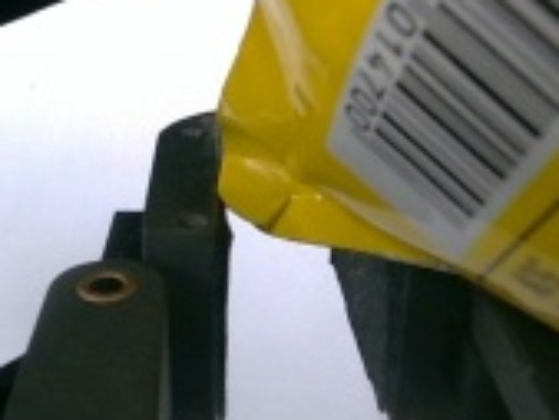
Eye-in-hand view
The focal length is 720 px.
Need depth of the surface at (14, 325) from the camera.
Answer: approximately 26.4 centimetres
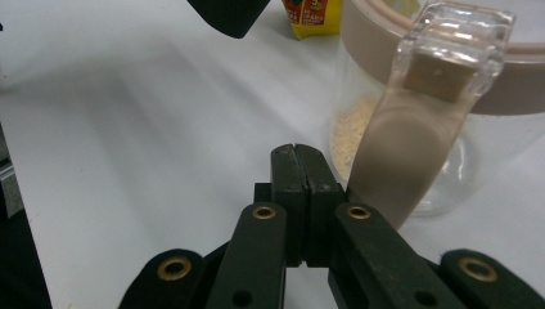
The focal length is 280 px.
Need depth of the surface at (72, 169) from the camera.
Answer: approximately 17.8 centimetres
